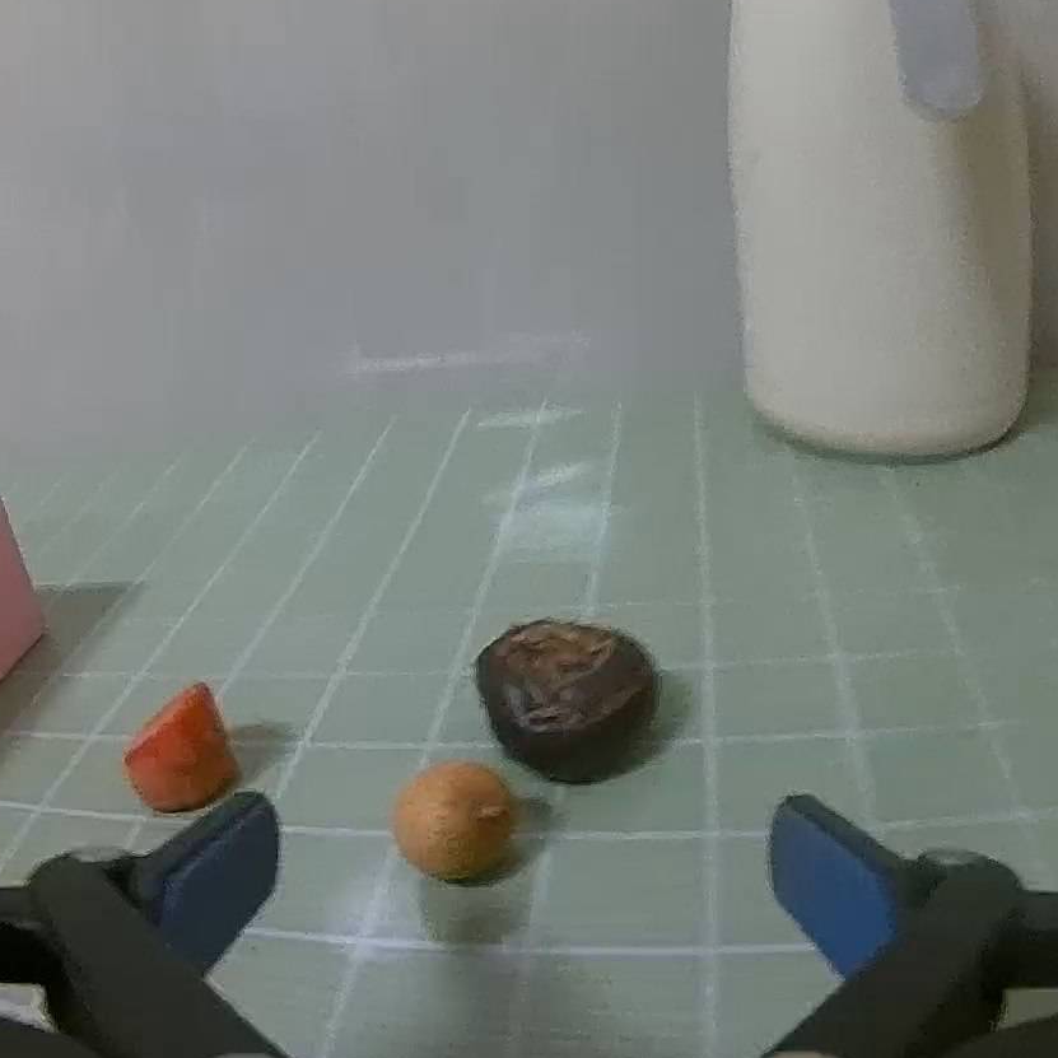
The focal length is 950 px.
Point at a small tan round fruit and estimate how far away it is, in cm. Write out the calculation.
Location: (456, 821)
Endpoints: (391, 815), (522, 829)
Span in pixels = √((522 - 391)² + (829 - 815)²) = 132 px
Actual span ≈ 2.9 cm
Distance from the camera = focal length · actual span / span in pixels = 950 · 2.9 / 132 = 20.9 cm
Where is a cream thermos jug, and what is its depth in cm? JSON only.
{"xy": [882, 153], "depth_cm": 30.2}
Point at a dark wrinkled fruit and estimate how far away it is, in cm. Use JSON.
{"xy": [567, 700], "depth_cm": 22.5}
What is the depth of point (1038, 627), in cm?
25.8
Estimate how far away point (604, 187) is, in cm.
45.9
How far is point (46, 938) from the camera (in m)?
0.078
